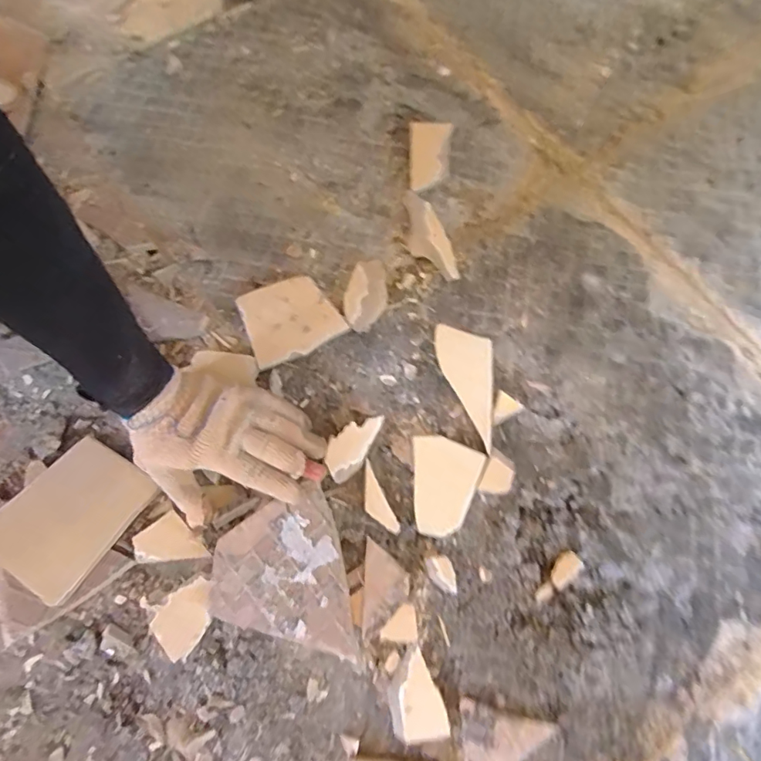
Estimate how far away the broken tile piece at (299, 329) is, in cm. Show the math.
Edge pixels: (251, 348), (341, 315)
Actual size ~ 10.7 cm
Apparent size = sqrt((341 - 251)**2 + (348 - 315)**2) = 96 px
Focal length ~ 480 px
Distance from the camera = focal length * actual size / apparent size = 480 * 10.7 / 96 = 53.5 cm
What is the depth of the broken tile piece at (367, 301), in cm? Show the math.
Edge pixels: (365, 261), (365, 332)
Actual size ~ 8.1 cm
Apparent size = 332 - 261 = 71 px
Distance from the camera = focal length * actual size / apparent size = 480 * 8.1 / 71 = 54.8 cm
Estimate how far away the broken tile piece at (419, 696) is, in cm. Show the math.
Edge pixels: (411, 647), (433, 742)
Actual size ~ 8.5 cm
Apparent size = sqrt((433 - 411)**2 + (742 - 647)**2) = 98 px
Distance from the camera = focal length * actual size / apparent size = 480 * 8.5 / 98 = 41.6 cm
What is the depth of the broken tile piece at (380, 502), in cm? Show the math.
Edge pixels: (365, 461), (400, 532)
Actual size ~ 7.8 cm
Apparent size = sqrt((400 - 365)**2 + (532 - 461)**2) = 79 px
Distance from the camera = focal length * actual size / apparent size = 480 * 7.8 / 79 = 47.4 cm
